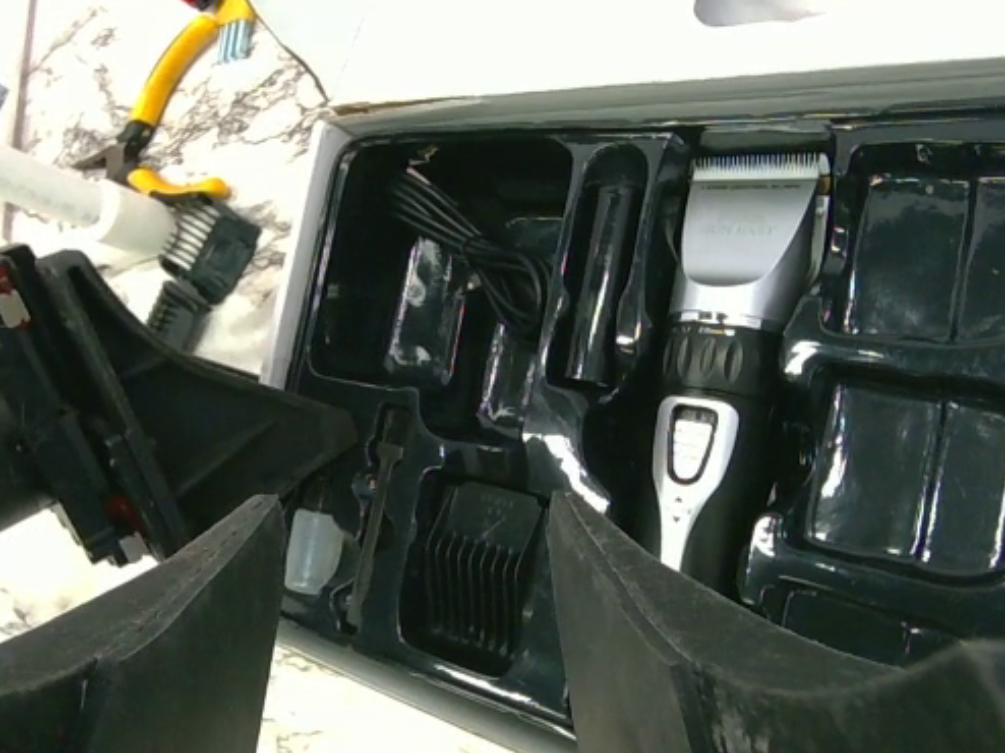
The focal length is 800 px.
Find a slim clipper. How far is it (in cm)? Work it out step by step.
Position in the image: (759, 206)
Edge pixels: (667, 358), (777, 375)
Span in the image = sqrt((777 - 667)^2 + (375 - 358)^2) = 111 px
Actual span: about 3.1 cm
Depth = focal length * actual span / span in the image = 800 * 3.1 / 111 = 22.3 cm
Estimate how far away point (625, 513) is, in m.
0.241
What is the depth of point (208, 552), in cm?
11.1
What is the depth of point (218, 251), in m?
0.428
